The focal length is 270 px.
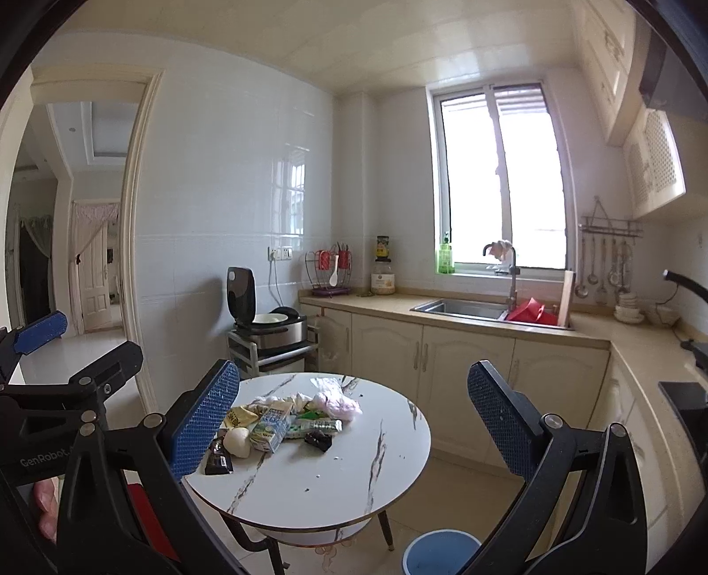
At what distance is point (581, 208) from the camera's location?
3.581 ft

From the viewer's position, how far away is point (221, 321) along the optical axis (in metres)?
1.34

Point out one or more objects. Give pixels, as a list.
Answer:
- blue bin (438, 553)

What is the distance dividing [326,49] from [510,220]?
159.5 cm

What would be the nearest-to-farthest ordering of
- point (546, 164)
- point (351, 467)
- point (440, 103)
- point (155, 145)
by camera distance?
point (351, 467) < point (155, 145) < point (546, 164) < point (440, 103)

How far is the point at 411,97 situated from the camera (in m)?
1.70

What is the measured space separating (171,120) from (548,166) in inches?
86.12

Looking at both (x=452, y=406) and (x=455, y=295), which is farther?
(x=455, y=295)

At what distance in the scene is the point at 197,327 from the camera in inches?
48.53

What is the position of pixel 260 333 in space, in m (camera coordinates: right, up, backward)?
(-0.425, -0.230, -1.211)

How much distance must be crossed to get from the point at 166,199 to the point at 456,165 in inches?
71.06

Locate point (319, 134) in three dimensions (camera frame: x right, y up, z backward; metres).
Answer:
(-0.236, 1.104, -1.789)

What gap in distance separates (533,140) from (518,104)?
298 millimetres

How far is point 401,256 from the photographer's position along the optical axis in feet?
6.21

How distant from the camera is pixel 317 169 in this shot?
180.3 centimetres

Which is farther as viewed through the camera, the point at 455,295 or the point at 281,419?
the point at 455,295

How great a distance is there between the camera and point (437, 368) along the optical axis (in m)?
1.18

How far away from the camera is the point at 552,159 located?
1255mm
